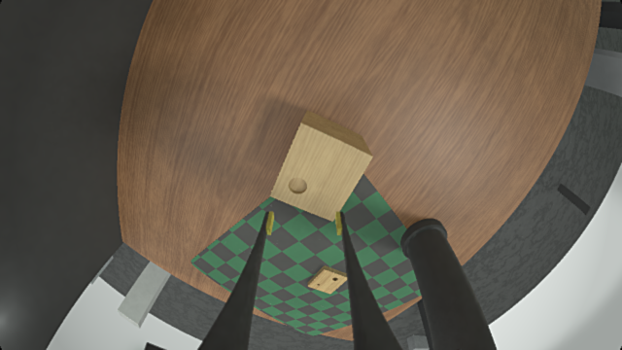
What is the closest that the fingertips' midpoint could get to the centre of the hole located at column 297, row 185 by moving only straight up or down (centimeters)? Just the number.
4.1
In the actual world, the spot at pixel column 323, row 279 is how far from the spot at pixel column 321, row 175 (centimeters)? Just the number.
27.4
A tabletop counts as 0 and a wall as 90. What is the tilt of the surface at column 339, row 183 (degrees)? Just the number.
0
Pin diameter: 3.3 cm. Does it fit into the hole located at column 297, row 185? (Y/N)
N
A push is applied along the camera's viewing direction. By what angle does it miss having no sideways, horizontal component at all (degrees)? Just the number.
26
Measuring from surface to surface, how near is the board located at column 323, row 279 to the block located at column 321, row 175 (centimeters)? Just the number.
17.2
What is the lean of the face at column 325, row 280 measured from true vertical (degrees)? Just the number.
90
